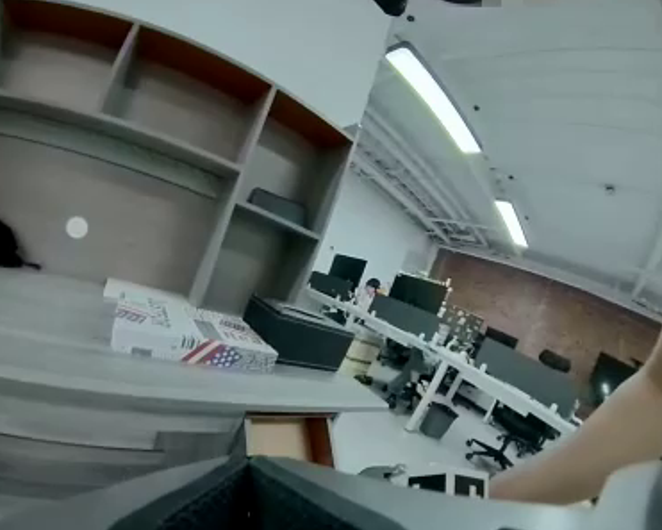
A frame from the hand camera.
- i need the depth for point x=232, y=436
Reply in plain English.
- Point x=232, y=436 appears at a camera distance of 13 inches.
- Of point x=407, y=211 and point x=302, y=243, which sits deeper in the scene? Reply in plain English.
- Between point x=407, y=211 and point x=302, y=243, the one lying at greater depth is point x=407, y=211.
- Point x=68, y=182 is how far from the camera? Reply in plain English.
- Point x=68, y=182 sits 16 inches from the camera.
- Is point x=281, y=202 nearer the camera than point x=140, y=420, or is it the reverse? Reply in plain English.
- Between point x=281, y=202 and point x=140, y=420, the one more in the foreground is point x=140, y=420.
